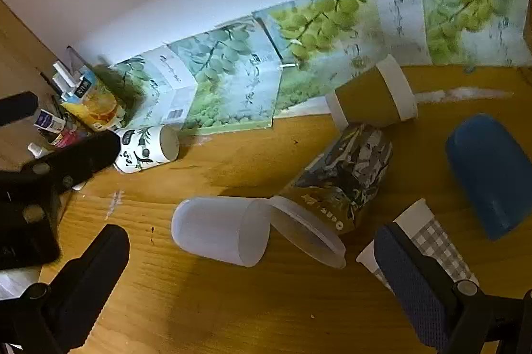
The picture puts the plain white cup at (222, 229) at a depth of 257 millimeters.
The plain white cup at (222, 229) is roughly 62 millimeters across.
